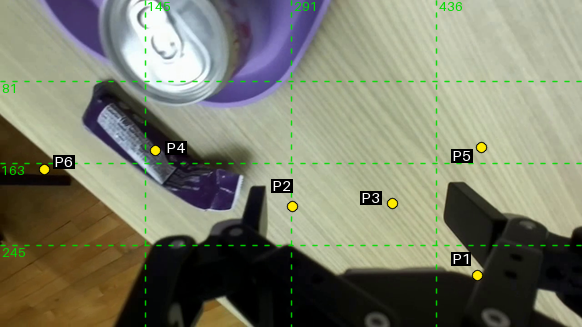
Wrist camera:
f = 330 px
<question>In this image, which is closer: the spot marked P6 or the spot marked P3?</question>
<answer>Should be the spot marked P3.</answer>
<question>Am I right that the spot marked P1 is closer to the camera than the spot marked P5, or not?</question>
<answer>no</answer>
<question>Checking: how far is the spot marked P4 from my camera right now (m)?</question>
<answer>Close to 0.260 m.</answer>
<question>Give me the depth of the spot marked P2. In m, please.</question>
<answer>Somewhere near 0.298 m.</answer>
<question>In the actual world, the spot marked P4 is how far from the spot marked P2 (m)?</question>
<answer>About 0.123 m apart.</answer>
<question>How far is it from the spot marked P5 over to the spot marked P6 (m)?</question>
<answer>About 1.458 m, straight-line.</answer>
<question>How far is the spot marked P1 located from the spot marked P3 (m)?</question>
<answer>About 0.111 m, straight-line.</answer>
